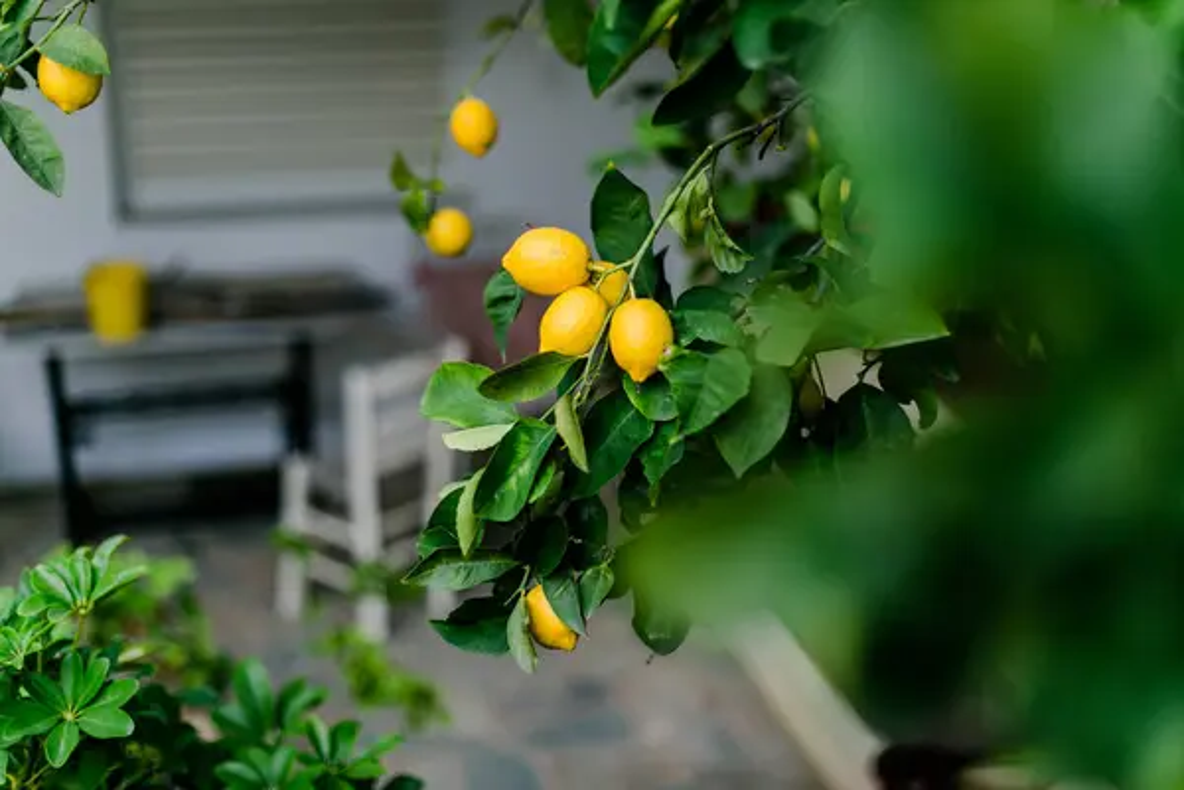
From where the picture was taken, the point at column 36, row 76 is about 1.82 m away.
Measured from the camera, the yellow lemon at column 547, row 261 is 1.72 m away.
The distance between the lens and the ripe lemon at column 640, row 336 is 1.62 m.
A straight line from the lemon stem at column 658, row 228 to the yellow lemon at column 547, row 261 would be 0.10 m long.
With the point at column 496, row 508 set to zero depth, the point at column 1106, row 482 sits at -0.70 m.
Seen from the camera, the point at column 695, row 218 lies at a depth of 1.87 m.
